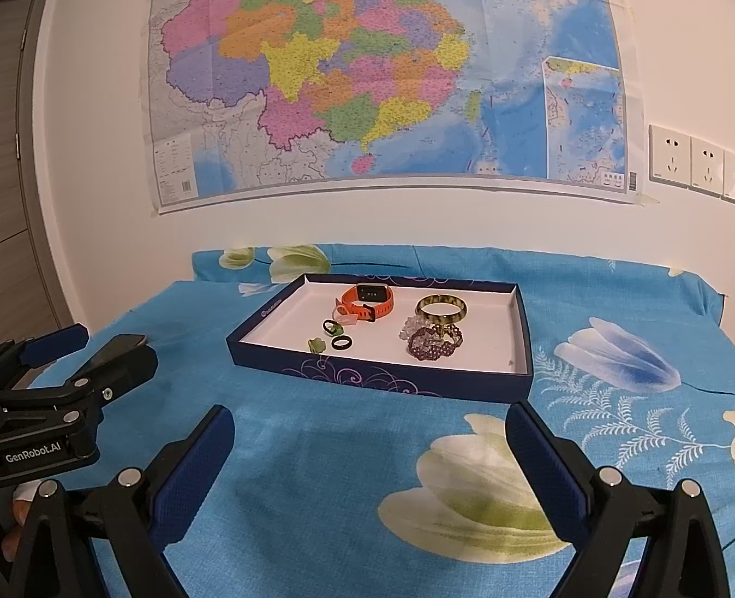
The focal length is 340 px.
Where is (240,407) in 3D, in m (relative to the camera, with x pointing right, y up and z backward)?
(-0.115, -0.097, -0.278)

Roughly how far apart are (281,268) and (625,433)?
21.74 inches

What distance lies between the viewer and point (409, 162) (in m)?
0.468

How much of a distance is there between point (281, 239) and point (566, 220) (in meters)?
0.480

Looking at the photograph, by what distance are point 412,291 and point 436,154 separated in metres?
0.207

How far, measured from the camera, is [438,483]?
19.4cm

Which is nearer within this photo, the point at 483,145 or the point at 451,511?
the point at 451,511

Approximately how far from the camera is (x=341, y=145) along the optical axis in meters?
0.486

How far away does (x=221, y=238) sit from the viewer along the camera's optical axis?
2.068ft

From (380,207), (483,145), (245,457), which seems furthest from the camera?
(380,207)

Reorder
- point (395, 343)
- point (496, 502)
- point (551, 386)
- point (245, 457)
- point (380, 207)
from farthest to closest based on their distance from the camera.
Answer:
point (380, 207)
point (395, 343)
point (551, 386)
point (245, 457)
point (496, 502)

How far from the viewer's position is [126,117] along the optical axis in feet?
1.884

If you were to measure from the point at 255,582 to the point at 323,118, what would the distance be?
0.562 meters

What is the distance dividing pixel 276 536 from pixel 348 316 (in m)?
0.265

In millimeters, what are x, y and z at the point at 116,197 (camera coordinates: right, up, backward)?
(-678, 282, -690)

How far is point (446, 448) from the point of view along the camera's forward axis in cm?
22.1

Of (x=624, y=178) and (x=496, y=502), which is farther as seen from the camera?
(x=624, y=178)

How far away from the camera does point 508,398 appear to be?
25.0 cm

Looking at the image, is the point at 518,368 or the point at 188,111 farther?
the point at 188,111

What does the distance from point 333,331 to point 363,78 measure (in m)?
0.374

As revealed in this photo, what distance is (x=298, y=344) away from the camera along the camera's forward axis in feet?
1.199

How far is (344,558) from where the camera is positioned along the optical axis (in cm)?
14.9

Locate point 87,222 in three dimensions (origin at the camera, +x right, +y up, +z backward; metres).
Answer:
(-0.905, 0.260, -0.779)
